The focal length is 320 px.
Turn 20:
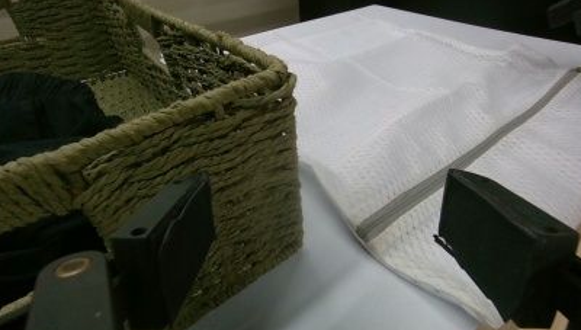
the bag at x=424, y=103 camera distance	33.4cm
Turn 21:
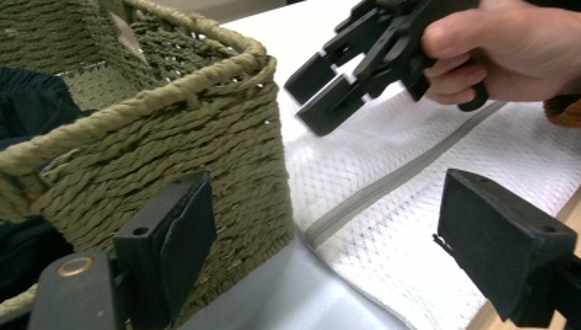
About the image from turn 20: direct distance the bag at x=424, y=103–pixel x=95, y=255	33.7cm
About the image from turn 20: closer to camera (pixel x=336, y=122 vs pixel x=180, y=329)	pixel x=180, y=329
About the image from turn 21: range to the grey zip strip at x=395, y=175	22.9cm
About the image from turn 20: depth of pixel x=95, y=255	6.3cm
